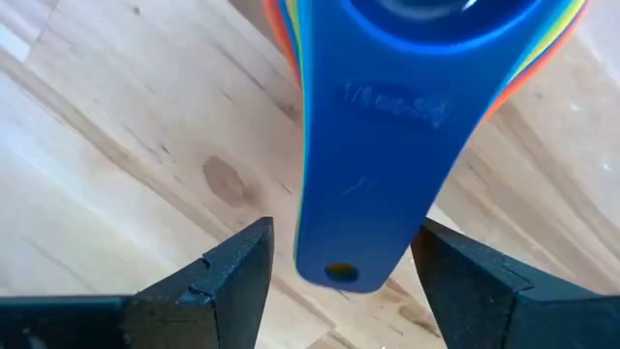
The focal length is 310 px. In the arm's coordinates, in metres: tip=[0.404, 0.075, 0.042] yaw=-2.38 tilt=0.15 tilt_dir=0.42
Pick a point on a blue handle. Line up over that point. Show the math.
Blue handle: pixel (373, 166)
Where the gripper would land: (346, 229)
Error right in the image ≈ 0.006 m
Error up in the image ≈ 0.028 m
Image right, in the arm's axes = (cos(yaw), sin(yaw)) = (cos(-2.38), sin(-2.38)) = (-0.724, -0.690)
Image up, in the arm's axes = (-sin(yaw), cos(yaw)) = (0.690, -0.724)
Move = error right × image right + error up × image up = 0.006 × (-0.724, -0.690) + 0.028 × (0.690, -0.724) = (0.015, -0.024) m
Goal = tip + move = (0.404, 0.075) + (0.015, -0.024) = (0.419, 0.051) m
Distance to move = √(0.015² + (-0.024)²) = 0.028 m
Lined up before the move (within 0.02 m)? 0.028 ≥ 0.02, so no
